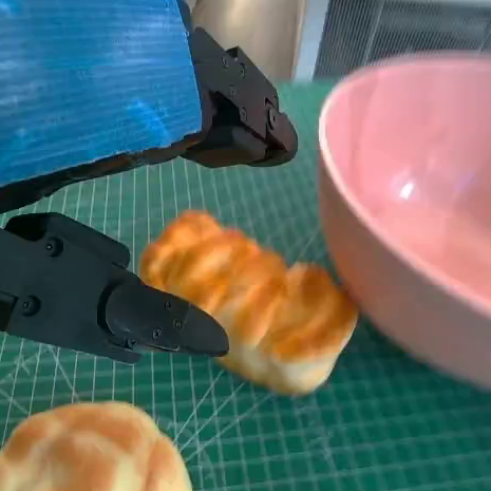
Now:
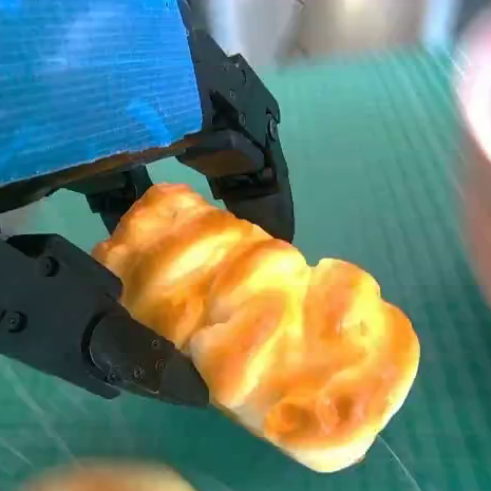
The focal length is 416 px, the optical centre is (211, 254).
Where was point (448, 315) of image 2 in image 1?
hidden
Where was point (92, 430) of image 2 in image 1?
[28, 383]
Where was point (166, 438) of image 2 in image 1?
[96, 382]
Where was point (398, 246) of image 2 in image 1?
[272, 224]
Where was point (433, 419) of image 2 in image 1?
hidden
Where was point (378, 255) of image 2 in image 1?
[257, 230]
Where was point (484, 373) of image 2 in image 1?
hidden
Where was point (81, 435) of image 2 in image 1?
[18, 389]
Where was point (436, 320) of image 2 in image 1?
hidden
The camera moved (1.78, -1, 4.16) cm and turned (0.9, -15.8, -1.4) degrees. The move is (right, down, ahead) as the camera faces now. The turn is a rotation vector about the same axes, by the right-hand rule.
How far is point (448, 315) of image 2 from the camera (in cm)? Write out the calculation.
Same point in image 1: hidden, so can't triangulate
Depth by eye ~ 18.5 cm
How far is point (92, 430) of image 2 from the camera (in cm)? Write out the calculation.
Same point in image 1: (28, 383)
Lens distortion: small
Without the rotation = (28, 383) rotated by (-0.9, 15.8, 1.4) degrees = (150, 377)
Parallax in x = 150 - 92 = 58 px
Pixels from centre = 150 - 211 = -61 px
Depth = (focal length * move right - pixels from centre * move ahead) / parallax = (416 * 1.78 - (-61) * 4.16) / 58 = (740.48 - (-253.76)) / 58 = 994.24 / 58 = 17.1 cm
